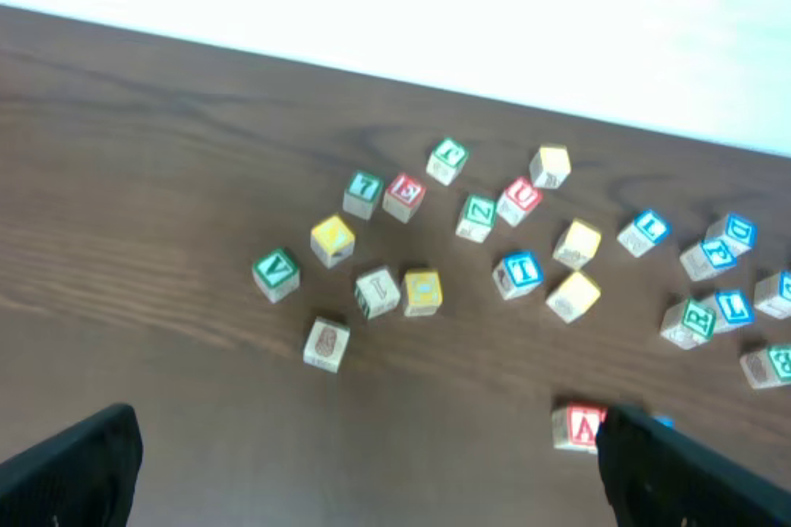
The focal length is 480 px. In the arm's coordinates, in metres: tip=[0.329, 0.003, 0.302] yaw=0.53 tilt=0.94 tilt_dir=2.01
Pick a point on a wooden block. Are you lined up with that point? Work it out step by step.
Wooden block: at (330, 234)
Where the gripper would land if it went straight down: (313, 487)
Gap right in the picture ≈ 0.002 m
Gap up in the picture ≈ 0.207 m
Picture right, in the arm's axes = (cos(yaw), sin(yaw)) = (cos(0.53), sin(0.53)) = (0.863, 0.506)
Picture up, in the arm's axes = (-sin(yaw), cos(yaw)) = (-0.506, 0.863)
Move = gap right × picture right + gap up × picture up = 0.002 × (0.863, 0.506) + 0.207 × (-0.506, 0.863) = (-0.103, 0.180) m
Goal = tip + move = (0.329, 0.003) + (-0.103, 0.180) = (0.226, 0.183) m
Length of the move = √((-0.103)² + 0.180²) = 0.207 m
Lined up (within 0.02 m)? 0.207 ≥ 0.02, so no
